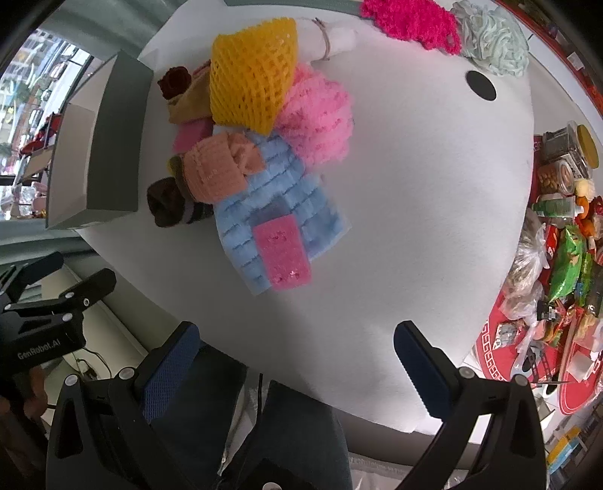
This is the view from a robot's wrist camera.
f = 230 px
Taking the spot at (263,115) as the reference, how far behind it is the spot at (383,315) in depth (inches)? Answer: 3.4
What's the camera's distance to the spot at (245,239) (inches)? Answer: 8.2
how far away is the spot at (349,112) from the camera in this shot
(Unit: inches) Answer: 7.1
how far away is the spot at (386,194) from the camera in this shot
(Unit: inches) Answer: 9.0
How far is the spot at (406,194) from where the picture was taken (inches)? Answer: 8.8
What's the range from the camera to the spot at (294,309) (inches)? Answer: 10.4
